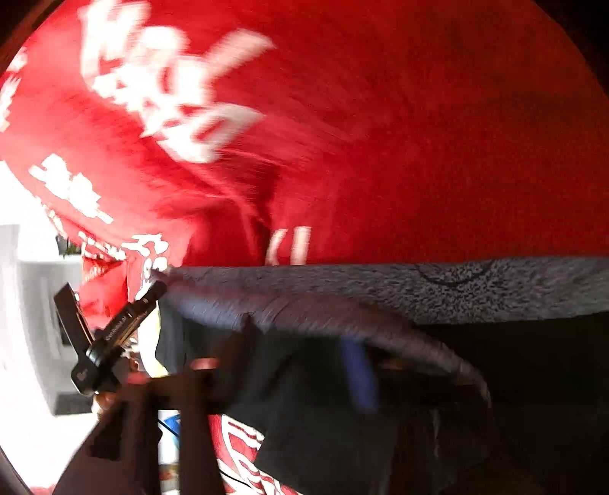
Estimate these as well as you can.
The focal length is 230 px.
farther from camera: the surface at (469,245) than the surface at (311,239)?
No.

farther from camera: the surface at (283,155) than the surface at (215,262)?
No.

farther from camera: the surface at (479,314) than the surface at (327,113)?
No.

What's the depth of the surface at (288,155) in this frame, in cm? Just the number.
17.4

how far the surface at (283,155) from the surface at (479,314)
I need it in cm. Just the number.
17.0

